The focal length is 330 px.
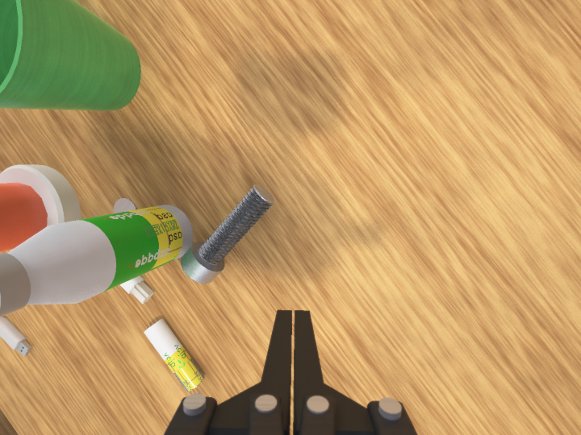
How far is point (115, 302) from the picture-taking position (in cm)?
31.2

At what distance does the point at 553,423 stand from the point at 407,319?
0.115 m

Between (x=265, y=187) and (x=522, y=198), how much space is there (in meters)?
0.172

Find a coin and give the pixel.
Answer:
(124, 205)

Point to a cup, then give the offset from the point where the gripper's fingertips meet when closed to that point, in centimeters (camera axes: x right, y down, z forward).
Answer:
(63,58), offset (-13.6, -13.9, 7.8)

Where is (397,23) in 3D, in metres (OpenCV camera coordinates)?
(0.069, -0.125, 0.212)

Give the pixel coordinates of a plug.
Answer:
(138,288)

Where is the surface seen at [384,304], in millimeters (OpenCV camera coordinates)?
(69, 64, 242)

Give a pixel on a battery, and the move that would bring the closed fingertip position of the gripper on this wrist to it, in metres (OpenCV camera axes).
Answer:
[174,355], offset (-0.100, 0.075, 0.164)

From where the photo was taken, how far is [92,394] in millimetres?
339

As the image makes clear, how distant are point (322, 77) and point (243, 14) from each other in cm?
7.6

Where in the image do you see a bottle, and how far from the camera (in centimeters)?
(90, 256), 18.3 centimeters

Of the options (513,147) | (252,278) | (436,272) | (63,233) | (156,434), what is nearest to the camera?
(63,233)

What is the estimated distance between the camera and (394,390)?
250mm

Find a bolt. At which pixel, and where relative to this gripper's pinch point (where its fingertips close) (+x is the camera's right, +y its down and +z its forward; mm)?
(225,237), offset (-49, -29, 123)

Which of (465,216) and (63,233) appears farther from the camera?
(465,216)

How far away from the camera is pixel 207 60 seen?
0.251 meters

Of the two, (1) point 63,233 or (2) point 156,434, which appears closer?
(1) point 63,233

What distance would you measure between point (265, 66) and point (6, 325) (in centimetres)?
37.8

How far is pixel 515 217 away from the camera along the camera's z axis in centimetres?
21.0

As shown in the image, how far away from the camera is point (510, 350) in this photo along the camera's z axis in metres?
0.223

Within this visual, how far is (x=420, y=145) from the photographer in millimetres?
219

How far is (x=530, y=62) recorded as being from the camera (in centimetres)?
19.6
